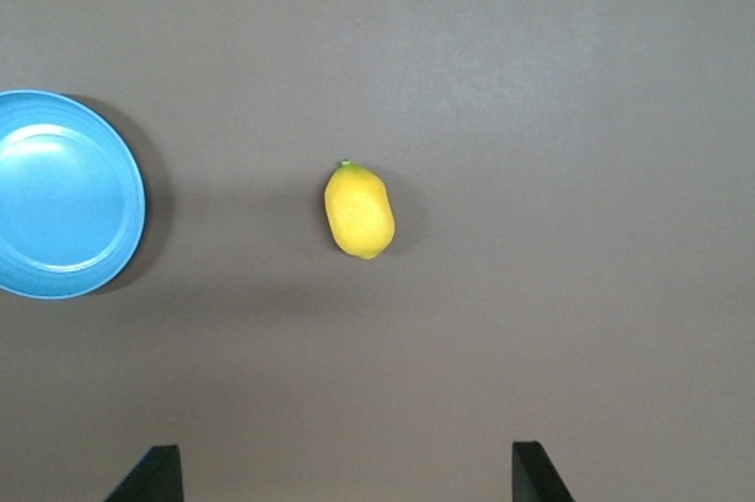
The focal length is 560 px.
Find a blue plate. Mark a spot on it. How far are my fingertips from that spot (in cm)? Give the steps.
Where the fingertips would meet: at (348, 450), depth: about 16.4 cm
Blue plate: at (38, 196), depth: about 54.1 cm
Ahead = object depth - fingertip depth = 54.1 - 16.4 = 37.7 cm
Right of the fingertips: about -32.6 cm
Down from the fingertips: about -10.8 cm
Total distance = sqrt(ahead^2 + right^2 + down^2) = sqrt(37.7^2 + (-32.6)^2 + (-10.8)^2) = 51.0 cm
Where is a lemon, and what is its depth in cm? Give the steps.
Pixel: (360, 218)
Edges: (346, 159), (371, 258)
Apparent size = sqrt((371 - 346)^2 + (258 - 159)^2) = 102 px
Actual size: about 9.5 cm
Depth = focal length * actual size / apparent size = 560 * 9.5 / 102 = 52.2 cm
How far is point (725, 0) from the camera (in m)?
0.52
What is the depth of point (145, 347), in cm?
58.4
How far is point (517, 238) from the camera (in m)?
0.56
